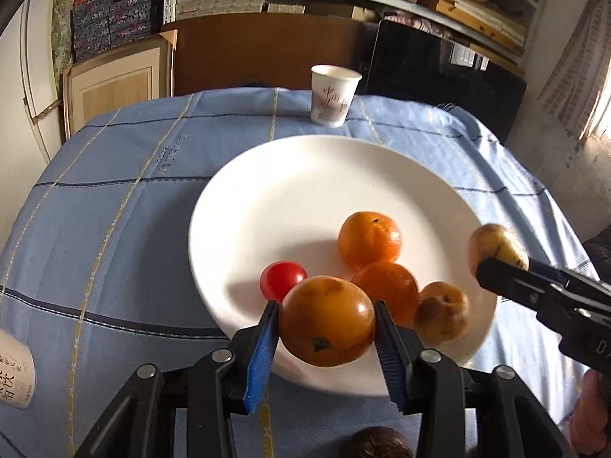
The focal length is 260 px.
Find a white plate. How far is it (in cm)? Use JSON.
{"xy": [262, 202], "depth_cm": 22.5}
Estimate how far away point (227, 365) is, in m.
0.071
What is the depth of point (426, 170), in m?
0.265
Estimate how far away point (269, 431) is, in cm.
12.4
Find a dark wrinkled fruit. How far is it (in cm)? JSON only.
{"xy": [374, 454], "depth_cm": 10.5}
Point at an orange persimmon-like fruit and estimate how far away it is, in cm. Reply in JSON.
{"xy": [327, 322], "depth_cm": 9.8}
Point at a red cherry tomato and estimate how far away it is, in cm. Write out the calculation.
Pixel: (283, 279)
Endpoints: (262, 294), (296, 263)
Size in pixels = √((296 - 262)² + (294 - 263)²) = 46 px
Real size ≈ 2.9 cm
Distance = focal length · real size / size in pixels = 260 · 2.9 / 46 = 16.4 cm
